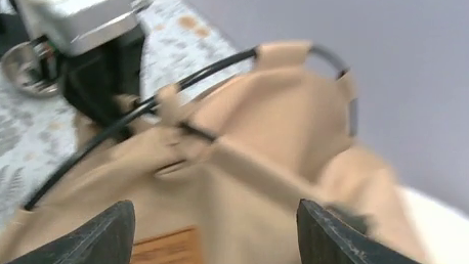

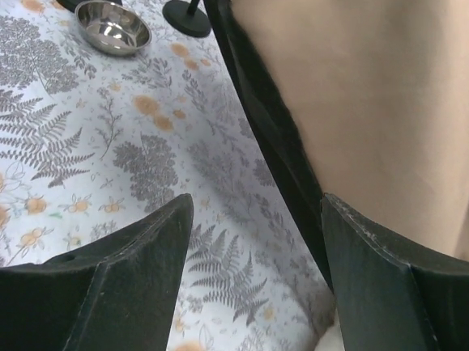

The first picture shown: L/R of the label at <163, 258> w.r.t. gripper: left
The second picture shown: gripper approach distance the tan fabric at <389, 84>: 9 cm
